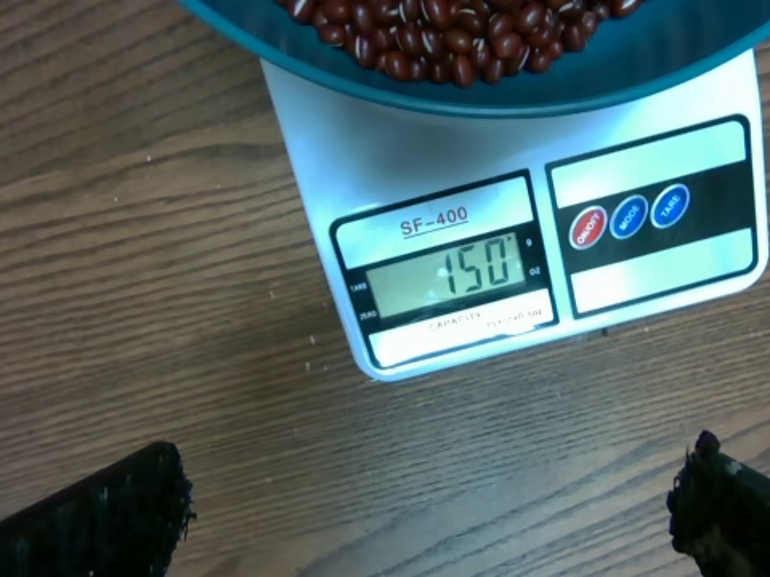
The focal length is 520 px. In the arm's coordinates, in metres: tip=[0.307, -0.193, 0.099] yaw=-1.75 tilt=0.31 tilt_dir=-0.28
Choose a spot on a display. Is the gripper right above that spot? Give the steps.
Display: pixel (449, 273)
Where the gripper would land: (431, 345)
Offset right in the picture: about 0.006 m
Offset up in the picture: about 0.027 m
Picture right, in the arm's axes = (cos(yaw), sin(yaw)) = (cos(-1.75), sin(-1.75)) = (-0.178, -0.984)
Picture up, in the arm's axes = (-sin(yaw), cos(yaw)) = (0.984, -0.178)
Move = offset right * picture right + offset up * picture up = 0.006 * (-0.178, -0.984) + 0.027 * (0.984, -0.178) = (0.025, -0.011) m
Goal = tip + move = (0.307, -0.193) + (0.025, -0.011) = (0.332, -0.204) m
Length of the move = sqrt(0.025^2 + (-0.011)^2) = 0.027 m
Lined up (within 0.02 m)? 0.027 >= 0.02, so no
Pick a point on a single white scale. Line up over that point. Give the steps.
Single white scale: pixel (650, 265)
Where the gripper would land: (431, 345)
Offset right in the picture: about 0.077 m
Offset up in the picture: about 0.030 m
Picture right, in the arm's axes = (cos(yaw), sin(yaw)) = (cos(-1.75), sin(-1.75)) = (-0.178, -0.984)
Picture up, in the arm's axes = (-sin(yaw), cos(yaw)) = (0.984, -0.178)
Move = offset right * picture right + offset up * picture up = 0.077 * (-0.178, -0.984) + 0.030 * (0.984, -0.178) = (0.016, -0.081) m
Goal = tip + move = (0.307, -0.193) + (0.016, -0.081) = (0.323, -0.274) m
Length of the move = sqrt(0.016^2 + (-0.081)^2) = 0.083 m
Lined up before the move (within 0.02 m)? 0.083 >= 0.02, so no
